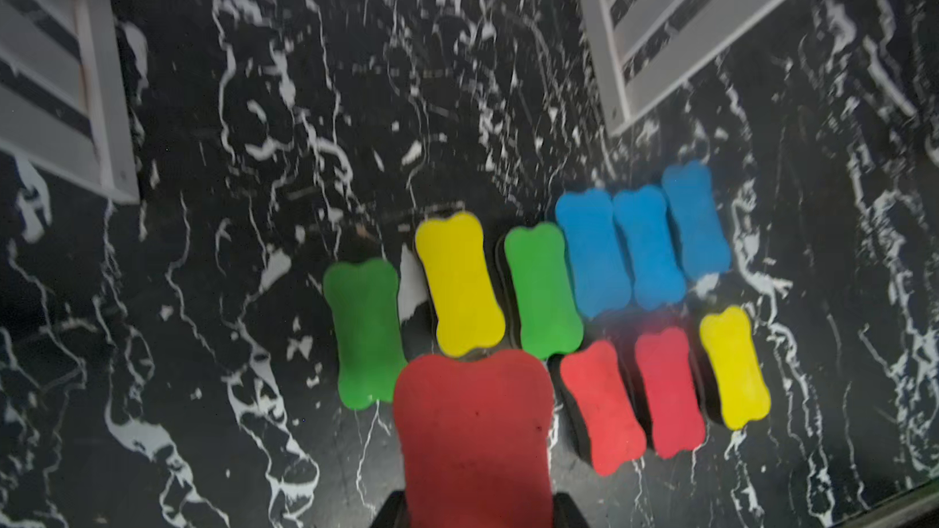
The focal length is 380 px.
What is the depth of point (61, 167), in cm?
15.8
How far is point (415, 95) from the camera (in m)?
0.231
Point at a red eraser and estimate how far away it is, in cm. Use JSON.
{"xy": [661, 349], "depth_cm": 23.5}
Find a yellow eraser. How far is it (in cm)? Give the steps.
Location: (447, 239)
Opposite edges: (431, 291), (489, 277)
Apparent size = √((489 − 431)² + (291 − 277)²) = 60 px
Physical size ≈ 3.3 cm
Distance from the camera = focal length × physical size / apparent size = 380 × 3.3 / 60 = 20.9 cm
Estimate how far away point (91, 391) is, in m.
0.188
